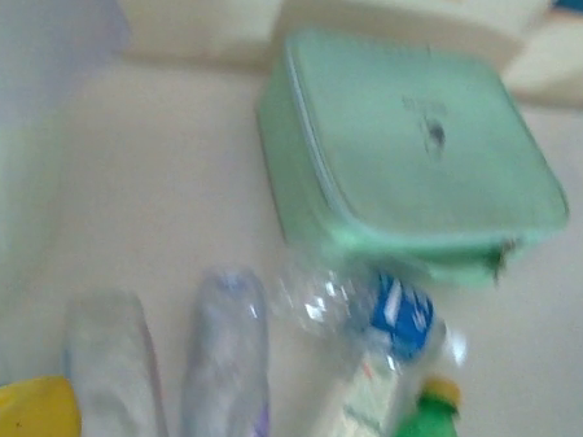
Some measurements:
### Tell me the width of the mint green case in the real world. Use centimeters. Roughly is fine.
28

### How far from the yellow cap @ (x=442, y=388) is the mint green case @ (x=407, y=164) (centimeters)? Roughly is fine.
18

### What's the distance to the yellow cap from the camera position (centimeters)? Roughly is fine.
37

